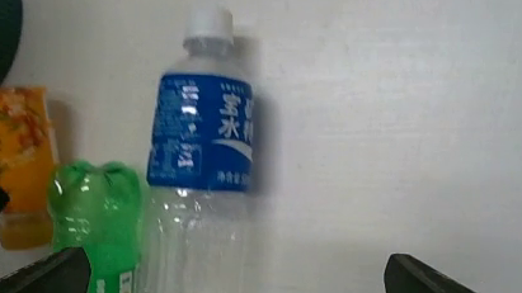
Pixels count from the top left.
Assuming the lens faces south, is the orange bottle @ (4, 124) east or west of the green plastic bottle @ (94, 201)? Format: JSON
Answer: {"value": "east"}
Counting sideways only, which of the orange bottle @ (4, 124) or the green plastic bottle @ (94, 201) sits farther from the right side of the frame? Format: JSON
Answer: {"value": "the orange bottle"}
